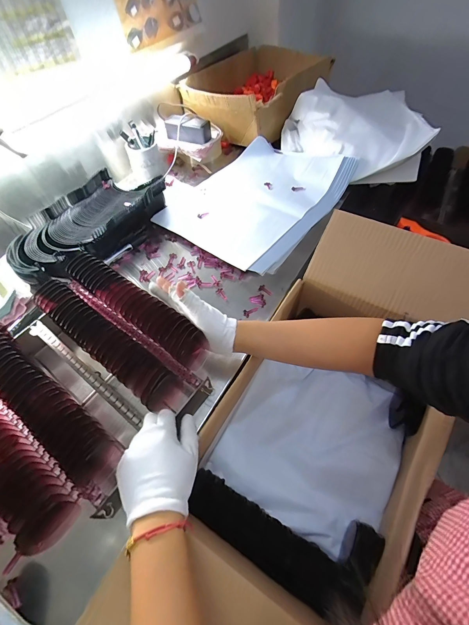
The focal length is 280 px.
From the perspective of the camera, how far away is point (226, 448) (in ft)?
1.537

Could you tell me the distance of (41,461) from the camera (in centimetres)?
33.4

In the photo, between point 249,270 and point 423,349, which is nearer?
point 423,349

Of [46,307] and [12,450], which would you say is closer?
[12,450]

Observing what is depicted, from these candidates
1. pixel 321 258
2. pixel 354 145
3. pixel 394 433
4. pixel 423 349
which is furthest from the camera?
pixel 354 145

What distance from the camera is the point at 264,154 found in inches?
33.10

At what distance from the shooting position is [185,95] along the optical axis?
853 millimetres

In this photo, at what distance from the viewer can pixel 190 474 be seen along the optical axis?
1.064 ft

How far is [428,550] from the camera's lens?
243 mm

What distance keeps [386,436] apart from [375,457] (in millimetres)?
43

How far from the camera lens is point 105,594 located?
302 mm

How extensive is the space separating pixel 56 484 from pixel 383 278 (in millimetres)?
573

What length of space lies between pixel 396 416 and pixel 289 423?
17.8 cm

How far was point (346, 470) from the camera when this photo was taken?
0.448 m

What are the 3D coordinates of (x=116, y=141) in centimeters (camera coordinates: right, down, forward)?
(-33.5, -48.7, 80.6)

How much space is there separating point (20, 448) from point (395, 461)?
1.707ft

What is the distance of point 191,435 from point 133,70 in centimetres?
91.5

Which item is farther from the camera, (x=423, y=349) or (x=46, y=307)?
(x=46, y=307)

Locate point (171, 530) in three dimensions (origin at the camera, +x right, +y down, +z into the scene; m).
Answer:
(-0.061, 0.209, 0.273)

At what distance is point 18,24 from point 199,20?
511 mm

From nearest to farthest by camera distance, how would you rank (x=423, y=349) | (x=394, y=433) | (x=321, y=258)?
(x=423, y=349), (x=394, y=433), (x=321, y=258)

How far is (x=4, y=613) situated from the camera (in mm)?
321

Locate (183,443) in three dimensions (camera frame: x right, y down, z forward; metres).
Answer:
(-0.062, 0.159, 0.344)
